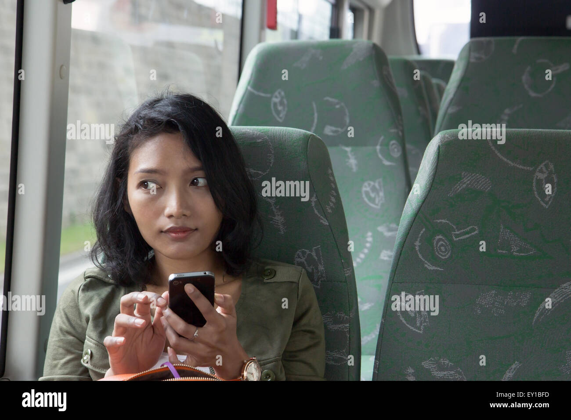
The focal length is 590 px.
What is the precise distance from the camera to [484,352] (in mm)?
1075

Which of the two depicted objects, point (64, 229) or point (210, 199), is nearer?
point (210, 199)

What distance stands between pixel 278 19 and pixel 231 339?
2.26 meters

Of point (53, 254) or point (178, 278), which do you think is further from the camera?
point (53, 254)

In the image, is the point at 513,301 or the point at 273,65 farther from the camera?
the point at 273,65

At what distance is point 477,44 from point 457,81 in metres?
0.14

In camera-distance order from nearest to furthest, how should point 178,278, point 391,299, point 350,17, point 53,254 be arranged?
1. point 178,278
2. point 391,299
3. point 53,254
4. point 350,17

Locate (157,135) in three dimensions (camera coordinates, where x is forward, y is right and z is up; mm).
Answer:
(1077, -233, 136)

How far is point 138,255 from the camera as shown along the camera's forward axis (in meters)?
1.14

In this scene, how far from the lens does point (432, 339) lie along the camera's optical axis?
1093mm

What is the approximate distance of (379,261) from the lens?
164 cm

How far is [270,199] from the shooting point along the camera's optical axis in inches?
46.6

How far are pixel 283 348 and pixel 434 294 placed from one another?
0.29 meters

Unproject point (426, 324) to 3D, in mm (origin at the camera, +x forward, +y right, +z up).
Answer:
(1091, 261, -212)

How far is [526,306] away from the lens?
3.47 ft

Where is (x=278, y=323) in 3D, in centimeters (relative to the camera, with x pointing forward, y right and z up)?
(109, -1, -21)

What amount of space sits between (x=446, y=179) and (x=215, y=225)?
424 millimetres

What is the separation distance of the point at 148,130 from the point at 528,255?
719 mm

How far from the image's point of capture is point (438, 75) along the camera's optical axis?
394 centimetres

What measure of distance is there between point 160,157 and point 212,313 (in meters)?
0.30

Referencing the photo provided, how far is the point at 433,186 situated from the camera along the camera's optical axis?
1058mm

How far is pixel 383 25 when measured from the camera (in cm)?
534

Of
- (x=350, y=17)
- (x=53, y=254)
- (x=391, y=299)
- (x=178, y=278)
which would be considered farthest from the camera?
(x=350, y=17)
